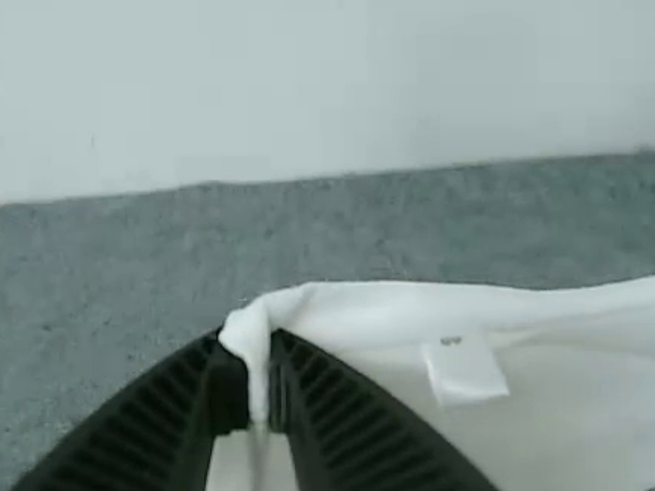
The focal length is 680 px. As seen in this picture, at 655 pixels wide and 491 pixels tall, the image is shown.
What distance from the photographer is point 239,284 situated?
449mm

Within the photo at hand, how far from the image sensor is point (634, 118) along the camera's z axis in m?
0.495

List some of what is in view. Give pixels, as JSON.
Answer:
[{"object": "white shirt", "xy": [537, 366]}]

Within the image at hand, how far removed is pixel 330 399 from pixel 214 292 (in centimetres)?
34.4

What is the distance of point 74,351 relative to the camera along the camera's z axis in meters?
0.419

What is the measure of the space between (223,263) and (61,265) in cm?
11.6

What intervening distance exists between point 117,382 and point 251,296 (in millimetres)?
98

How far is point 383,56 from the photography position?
0.447 meters

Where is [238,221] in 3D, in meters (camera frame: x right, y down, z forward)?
(-0.065, -0.017, 0.490)

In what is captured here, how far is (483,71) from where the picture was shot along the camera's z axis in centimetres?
46.0

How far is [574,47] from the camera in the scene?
45.1 centimetres

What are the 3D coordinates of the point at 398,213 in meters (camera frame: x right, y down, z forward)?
(0.050, -0.023, 0.485)

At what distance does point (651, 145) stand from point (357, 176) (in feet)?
0.705

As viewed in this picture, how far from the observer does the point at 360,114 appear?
0.479m

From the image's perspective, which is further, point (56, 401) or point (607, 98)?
point (607, 98)

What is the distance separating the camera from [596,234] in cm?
46.0

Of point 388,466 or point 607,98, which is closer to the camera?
point 388,466
